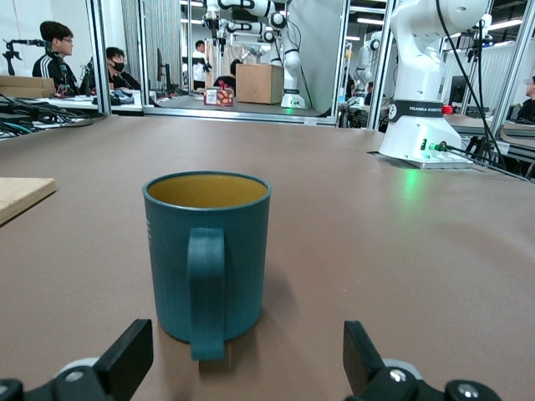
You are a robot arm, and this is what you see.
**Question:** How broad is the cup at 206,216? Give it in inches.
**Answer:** 2.8 in

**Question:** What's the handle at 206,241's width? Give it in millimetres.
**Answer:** 17 mm

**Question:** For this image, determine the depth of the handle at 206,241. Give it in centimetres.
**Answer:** 16.5 cm

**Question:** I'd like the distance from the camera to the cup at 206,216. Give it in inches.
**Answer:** 6.9 in

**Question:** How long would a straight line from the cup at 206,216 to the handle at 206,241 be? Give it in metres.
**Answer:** 0.016 m

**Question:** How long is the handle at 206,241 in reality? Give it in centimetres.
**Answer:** 7.2 cm

